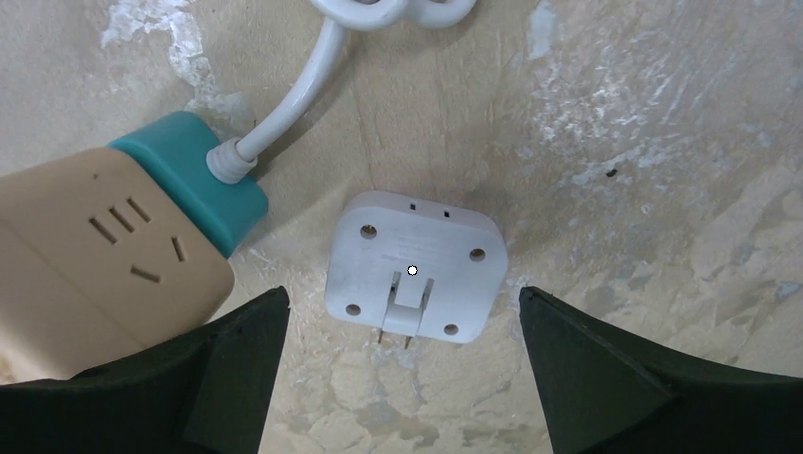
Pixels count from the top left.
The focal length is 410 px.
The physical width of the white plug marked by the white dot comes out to 64 mm.
